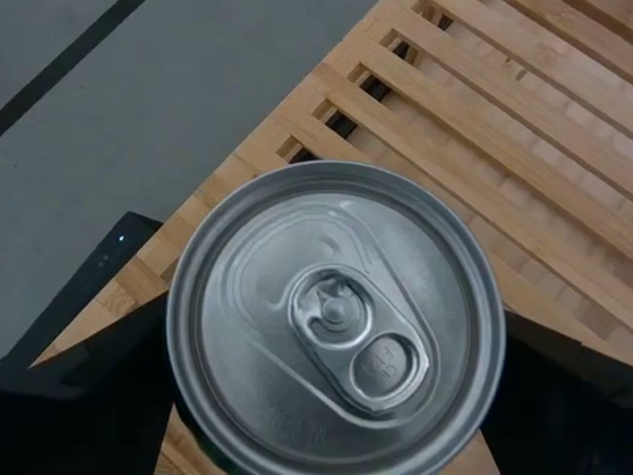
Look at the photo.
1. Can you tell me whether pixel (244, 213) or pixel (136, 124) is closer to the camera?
pixel (244, 213)
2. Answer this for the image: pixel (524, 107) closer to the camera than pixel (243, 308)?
no
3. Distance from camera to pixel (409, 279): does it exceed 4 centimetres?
yes
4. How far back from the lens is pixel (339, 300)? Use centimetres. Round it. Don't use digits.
seven centimetres
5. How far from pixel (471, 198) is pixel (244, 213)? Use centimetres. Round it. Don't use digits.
fifteen centimetres
